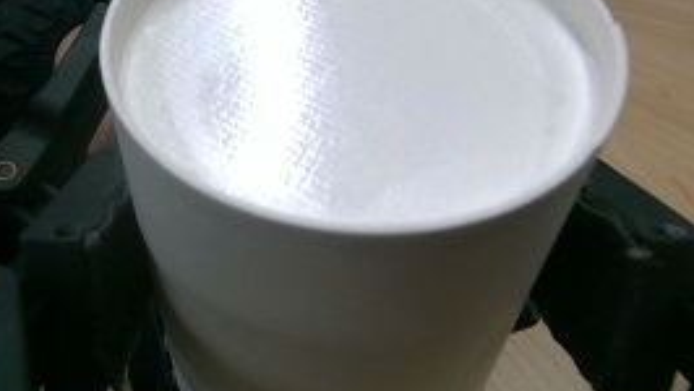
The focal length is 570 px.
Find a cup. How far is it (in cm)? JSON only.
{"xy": [363, 76], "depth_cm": 6.9}
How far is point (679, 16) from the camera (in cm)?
44.5
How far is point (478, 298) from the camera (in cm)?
6.3
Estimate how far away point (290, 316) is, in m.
0.062
